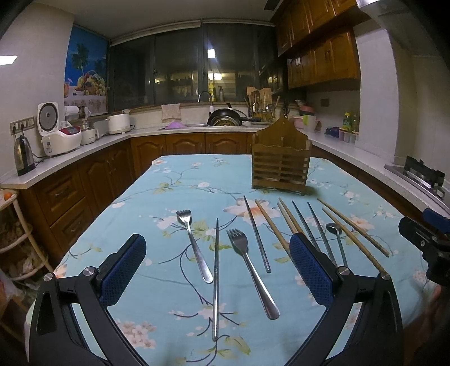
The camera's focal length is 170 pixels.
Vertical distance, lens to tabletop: 0.192 m
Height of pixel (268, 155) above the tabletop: 0.088 m
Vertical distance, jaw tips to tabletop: 0.106 m
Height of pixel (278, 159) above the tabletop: 0.083 m
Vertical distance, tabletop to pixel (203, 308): 0.000 m
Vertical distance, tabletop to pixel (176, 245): 0.000 m
